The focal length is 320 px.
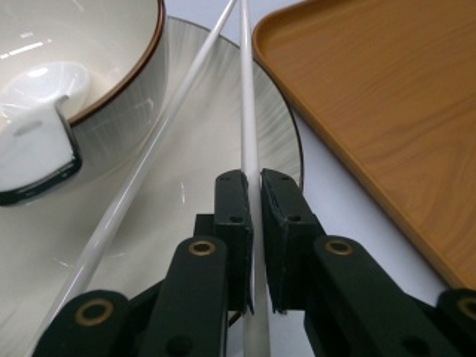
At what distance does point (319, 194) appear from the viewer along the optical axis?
16.1cm

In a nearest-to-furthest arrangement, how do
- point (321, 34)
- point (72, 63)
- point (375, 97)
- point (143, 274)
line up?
point (143, 274) < point (72, 63) < point (375, 97) < point (321, 34)

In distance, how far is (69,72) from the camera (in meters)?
0.150

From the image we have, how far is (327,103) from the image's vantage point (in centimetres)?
18.5

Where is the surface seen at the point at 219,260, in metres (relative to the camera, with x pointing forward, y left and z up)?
(0.066, 0.004, -0.017)

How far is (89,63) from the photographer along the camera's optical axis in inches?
5.99

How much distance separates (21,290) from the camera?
124mm

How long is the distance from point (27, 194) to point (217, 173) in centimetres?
10.3

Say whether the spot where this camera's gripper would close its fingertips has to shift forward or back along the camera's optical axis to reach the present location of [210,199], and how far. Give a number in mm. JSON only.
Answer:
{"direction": "forward", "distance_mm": 34}

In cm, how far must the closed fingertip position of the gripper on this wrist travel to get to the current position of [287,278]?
4.1

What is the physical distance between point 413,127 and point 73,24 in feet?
0.593

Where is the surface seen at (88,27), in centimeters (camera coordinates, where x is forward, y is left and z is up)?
(14.5, 6.9, 7.0)

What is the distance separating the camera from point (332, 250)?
0.070 m

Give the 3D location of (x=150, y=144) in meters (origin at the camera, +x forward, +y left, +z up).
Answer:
(0.160, 0.044, 0.017)

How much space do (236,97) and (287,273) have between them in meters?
0.111

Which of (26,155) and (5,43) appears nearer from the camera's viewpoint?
(26,155)

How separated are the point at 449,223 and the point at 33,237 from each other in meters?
0.188

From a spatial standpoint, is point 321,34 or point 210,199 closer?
point 210,199

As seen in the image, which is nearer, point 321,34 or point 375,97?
point 375,97

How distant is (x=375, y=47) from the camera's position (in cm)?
21.2

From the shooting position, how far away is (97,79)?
152 mm

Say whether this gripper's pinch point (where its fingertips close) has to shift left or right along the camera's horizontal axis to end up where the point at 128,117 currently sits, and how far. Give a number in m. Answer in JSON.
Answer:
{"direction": "left", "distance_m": 0.037}

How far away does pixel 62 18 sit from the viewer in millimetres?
141

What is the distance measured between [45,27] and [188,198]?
0.333ft

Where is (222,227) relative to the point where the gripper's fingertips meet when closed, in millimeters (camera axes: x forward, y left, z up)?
(-38, 6, -4)

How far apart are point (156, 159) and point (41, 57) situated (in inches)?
2.82

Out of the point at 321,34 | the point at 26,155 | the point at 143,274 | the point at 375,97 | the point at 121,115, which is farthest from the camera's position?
the point at 321,34
